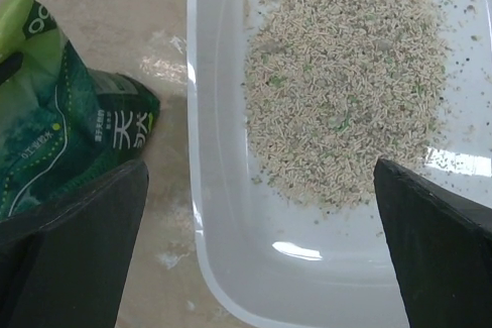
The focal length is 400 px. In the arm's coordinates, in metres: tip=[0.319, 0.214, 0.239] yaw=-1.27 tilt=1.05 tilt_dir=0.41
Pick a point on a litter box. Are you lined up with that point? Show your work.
Litter box: pixel (296, 270)
Going straight down, the gripper lands at: (306, 179)
Error right in the picture ≈ -0.009 m
Error up in the picture ≈ -0.081 m
Picture right, in the arm's axes = (cos(yaw), sin(yaw)) = (cos(-1.27), sin(-1.27)) = (0.296, -0.955)
Picture up, in the arm's axes = (-sin(yaw), cos(yaw)) = (0.955, 0.296)
Move = error right × picture right + error up × picture up = -0.009 × (0.296, -0.955) + (-0.081) × (0.955, 0.296) = (-0.080, -0.015) m
Goal = tip + move = (0.319, 0.214) + (-0.080, -0.015) = (0.239, 0.199) m
Length of the move = √((-0.080)² + (-0.015)²) = 0.081 m
Lined up (within 0.02 m)? 0.081 ≥ 0.02, so no
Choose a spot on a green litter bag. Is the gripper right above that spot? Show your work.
Green litter bag: pixel (64, 122)
Going straight down, the gripper lands at: (306, 179)
Error right in the picture ≈ -0.154 m
Error up in the picture ≈ 0.036 m
Picture right, in the arm's axes = (cos(yaw), sin(yaw)) = (cos(-1.27), sin(-1.27)) = (0.296, -0.955)
Picture up, in the arm's axes = (-sin(yaw), cos(yaw)) = (0.955, 0.296)
Move = error right × picture right + error up × picture up = -0.154 × (0.296, -0.955) + 0.036 × (0.955, 0.296) = (-0.011, 0.158) m
Goal = tip + move = (0.319, 0.214) + (-0.011, 0.158) = (0.308, 0.372) m
Length of the move = √((-0.011)² + 0.158²) = 0.158 m
Lined up (within 0.02 m)? 0.158 ≥ 0.02, so no
